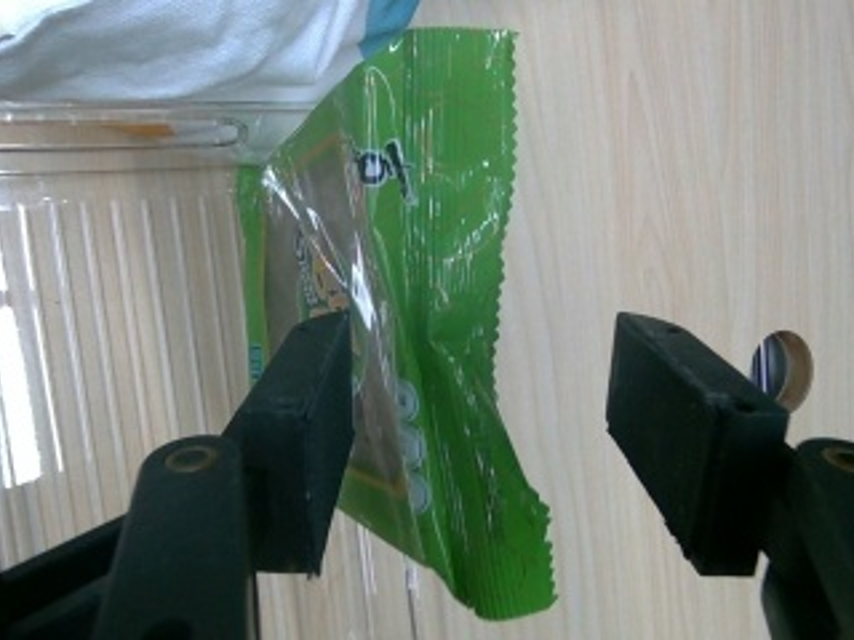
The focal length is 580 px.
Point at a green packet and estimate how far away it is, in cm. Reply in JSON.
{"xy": [374, 204], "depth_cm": 11.4}
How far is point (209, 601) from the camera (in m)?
0.046
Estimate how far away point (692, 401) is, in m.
0.077
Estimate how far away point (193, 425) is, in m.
0.231
